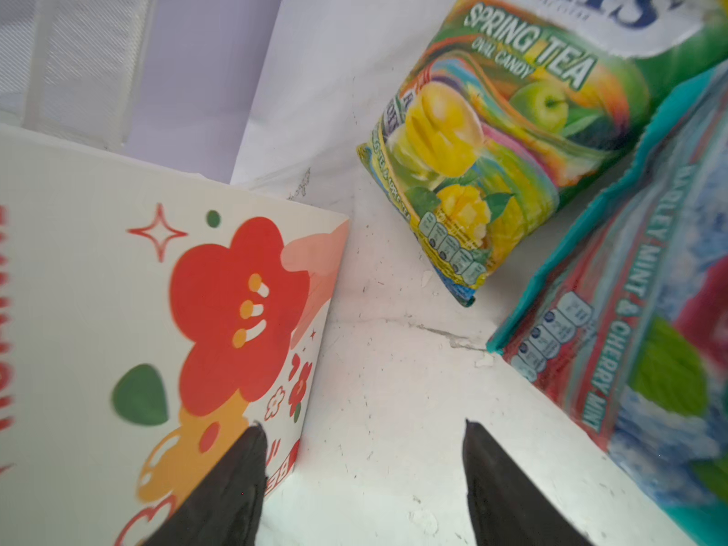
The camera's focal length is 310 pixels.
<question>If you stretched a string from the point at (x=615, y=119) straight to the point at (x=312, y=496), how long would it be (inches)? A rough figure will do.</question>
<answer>11 in</answer>
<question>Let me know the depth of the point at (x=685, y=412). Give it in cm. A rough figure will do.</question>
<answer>9 cm</answer>
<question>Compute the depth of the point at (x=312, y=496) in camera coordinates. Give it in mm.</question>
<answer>240 mm</answer>
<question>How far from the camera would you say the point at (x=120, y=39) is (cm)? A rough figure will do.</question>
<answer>23 cm</answer>
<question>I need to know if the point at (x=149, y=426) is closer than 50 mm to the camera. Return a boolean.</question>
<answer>false</answer>
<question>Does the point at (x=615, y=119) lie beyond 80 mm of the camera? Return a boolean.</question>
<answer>true</answer>
